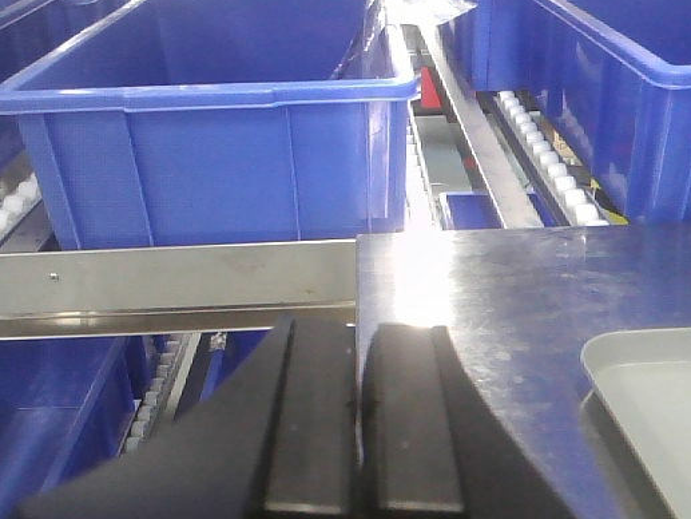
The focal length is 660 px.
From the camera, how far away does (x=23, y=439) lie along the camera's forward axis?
1.086 m

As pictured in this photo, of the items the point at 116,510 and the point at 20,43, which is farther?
the point at 20,43

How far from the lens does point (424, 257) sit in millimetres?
535

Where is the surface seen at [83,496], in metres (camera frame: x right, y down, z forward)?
(-0.025, 0.022, 0.066)

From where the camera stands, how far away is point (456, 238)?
0.567 m

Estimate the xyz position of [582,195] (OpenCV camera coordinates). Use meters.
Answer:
(0.251, -0.068, 0.709)

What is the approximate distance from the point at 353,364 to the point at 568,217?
63.1cm

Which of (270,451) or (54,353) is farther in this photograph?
(54,353)

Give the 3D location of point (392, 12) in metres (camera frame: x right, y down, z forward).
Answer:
(0.053, -0.280, 0.743)

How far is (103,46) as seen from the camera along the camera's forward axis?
744 mm

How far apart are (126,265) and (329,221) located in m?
0.187

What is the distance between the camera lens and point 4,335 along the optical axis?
654 mm

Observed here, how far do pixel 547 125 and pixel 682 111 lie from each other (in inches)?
14.27

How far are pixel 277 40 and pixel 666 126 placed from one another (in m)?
0.568

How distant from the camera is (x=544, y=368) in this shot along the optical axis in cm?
39.2

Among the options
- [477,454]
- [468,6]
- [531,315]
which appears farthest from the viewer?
[468,6]

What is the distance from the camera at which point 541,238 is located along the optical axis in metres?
0.564

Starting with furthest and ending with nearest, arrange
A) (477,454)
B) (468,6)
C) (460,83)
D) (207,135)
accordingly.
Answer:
1. (460,83)
2. (468,6)
3. (207,135)
4. (477,454)

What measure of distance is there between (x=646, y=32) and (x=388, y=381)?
3.272ft

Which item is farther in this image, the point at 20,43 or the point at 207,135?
the point at 20,43

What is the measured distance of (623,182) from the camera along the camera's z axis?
2.110 feet

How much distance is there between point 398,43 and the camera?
631 millimetres

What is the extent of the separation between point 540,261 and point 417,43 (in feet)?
2.643
